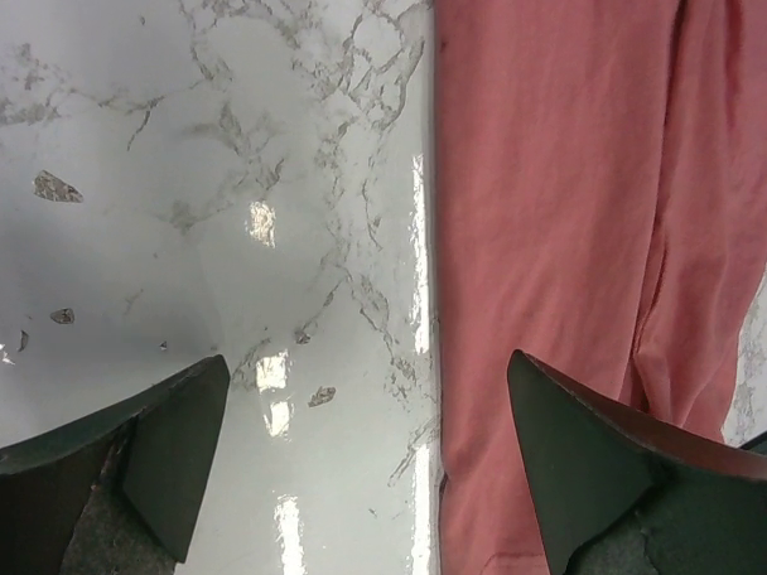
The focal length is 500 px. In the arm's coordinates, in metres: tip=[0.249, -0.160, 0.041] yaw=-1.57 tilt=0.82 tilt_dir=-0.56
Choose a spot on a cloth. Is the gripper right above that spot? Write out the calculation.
Cloth: pixel (603, 122)
Spot straight below the gripper: (324, 342)
Offset right in the image ~ 0.134 m
Offset up in the image ~ 0.082 m
Image right, in the arm's axes = (cos(yaw), sin(yaw)) = (cos(-1.57), sin(-1.57)) = (0.001, -1.000)
Image up, in the arm's axes = (-sin(yaw), cos(yaw)) = (1.000, 0.001)
Move = offset right * image right + offset up * image up = 0.134 * (0.001, -1.000) + 0.082 * (1.000, 0.001) = (0.082, -0.134) m
Target = tip + move = (0.249, -0.160) + (0.082, -0.134) = (0.331, -0.294) m
Distance to move = sqrt(0.082**2 + (-0.134)**2) = 0.157 m
Lined up (within 0.02 m)? 0.157 >= 0.02, so no
